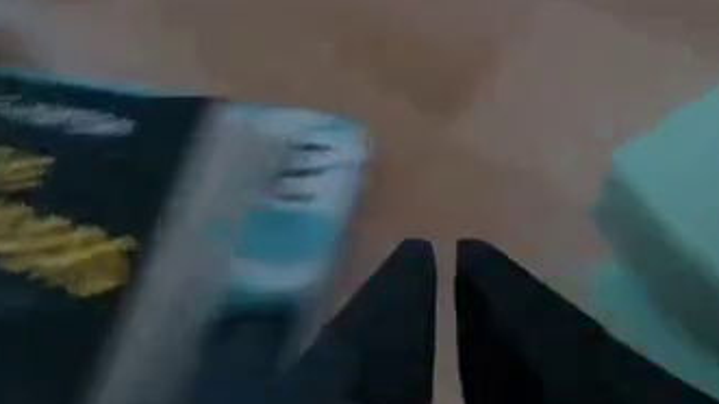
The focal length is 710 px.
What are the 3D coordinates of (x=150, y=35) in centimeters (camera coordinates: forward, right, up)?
(21.4, -6.4, 5.1)

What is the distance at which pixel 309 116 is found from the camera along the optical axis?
160 millimetres

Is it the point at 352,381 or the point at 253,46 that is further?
the point at 253,46

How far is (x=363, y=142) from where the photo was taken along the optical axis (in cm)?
15.8

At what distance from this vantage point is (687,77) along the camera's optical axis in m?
0.139

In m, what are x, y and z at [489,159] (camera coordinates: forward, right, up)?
(0.150, 0.028, 0.009)

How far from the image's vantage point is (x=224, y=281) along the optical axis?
0.482 feet

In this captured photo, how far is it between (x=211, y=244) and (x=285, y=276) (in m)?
0.017

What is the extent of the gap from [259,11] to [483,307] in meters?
0.141

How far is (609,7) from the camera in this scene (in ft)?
0.502

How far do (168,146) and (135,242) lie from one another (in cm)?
2.2

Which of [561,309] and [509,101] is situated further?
[509,101]

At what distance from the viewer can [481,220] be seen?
0.475 feet

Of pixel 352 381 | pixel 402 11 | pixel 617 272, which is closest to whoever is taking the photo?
pixel 352 381

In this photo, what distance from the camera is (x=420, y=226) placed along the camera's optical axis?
0.150 meters

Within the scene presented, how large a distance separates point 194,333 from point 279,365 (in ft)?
0.060

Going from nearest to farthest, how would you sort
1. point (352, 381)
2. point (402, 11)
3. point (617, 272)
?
point (352, 381) → point (617, 272) → point (402, 11)

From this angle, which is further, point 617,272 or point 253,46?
point 253,46

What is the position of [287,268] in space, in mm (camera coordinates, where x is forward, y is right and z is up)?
(146, -15, -13)

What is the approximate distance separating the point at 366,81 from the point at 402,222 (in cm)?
4.0

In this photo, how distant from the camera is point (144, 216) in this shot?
14.4 centimetres

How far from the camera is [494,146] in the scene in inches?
5.92

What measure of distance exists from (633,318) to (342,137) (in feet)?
0.228
